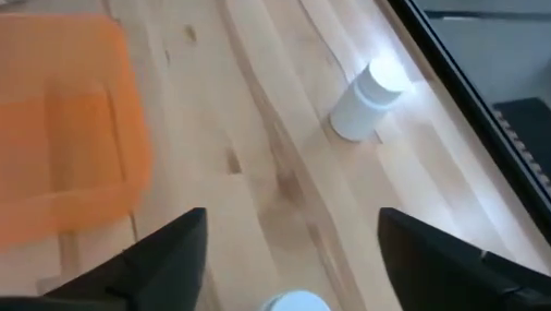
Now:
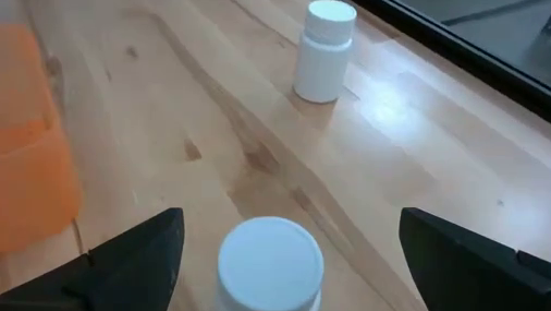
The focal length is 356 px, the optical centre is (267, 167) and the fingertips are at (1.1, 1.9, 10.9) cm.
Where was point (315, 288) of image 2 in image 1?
out of view
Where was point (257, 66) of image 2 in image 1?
[302, 81]
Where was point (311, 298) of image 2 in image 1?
out of view
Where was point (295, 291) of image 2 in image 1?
out of view
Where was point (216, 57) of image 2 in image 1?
[266, 57]
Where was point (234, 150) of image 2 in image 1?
[269, 171]
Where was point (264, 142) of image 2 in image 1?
[295, 171]
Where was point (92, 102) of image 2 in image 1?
[150, 85]
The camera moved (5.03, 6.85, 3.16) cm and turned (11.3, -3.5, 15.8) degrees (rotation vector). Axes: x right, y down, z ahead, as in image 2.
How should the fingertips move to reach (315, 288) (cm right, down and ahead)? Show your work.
Match in image 1: out of view, so can't triangulate
Depth by eye ≈ 11.3 cm
Right of the camera = (x - centre x) * depth / focal length = (315 - 267) * 11.3 / 356 = 1.5 cm
Down from the camera = (y - centre y) * depth / focal length = (288 - 167) * 11.3 / 356 = 3.8 cm
Offset = (right, down, depth) - fingertips = (1.5, 3.8, 11.3) - (1.1, 1.9, 10.9) = (0.4, 1.9, 0.4) cm
Between the fingers? no
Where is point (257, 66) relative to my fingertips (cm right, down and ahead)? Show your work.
Match in image 1: (302, 81)
Lens distortion: small
With the camera's turn undone = (302, 81) rotated by (-11.3, 3.5, -15.8) degrees = (308, 143)
Parallax in y = 143 - 66 = 77 px
Pixels from centre = 143 - 167 = -24 px
Depth = (focal length * move down - pixels from centre * move ahead) / parallax = (356 * 6.85 - (-24) * 3.16) / 77 = (2438.6 - (-75.84)) / 77 = 2514.44 / 77 = 32.7 cm
Right of the camera = (x - centre x) * depth / focal length = (257 - 267) * 32.7 / 356 = -0.9 cm
Down from the camera = (y - centre y) * depth / focal length = (66 - 167) * 32.7 / 356 = -9.3 cm
Offset = (right, down, depth) - fingertips = (-0.9, -9.3, 32.7) - (1.1, 1.9, 10.9) = (-2.0, -11.2, 21.8) cm
Between the fingers? no
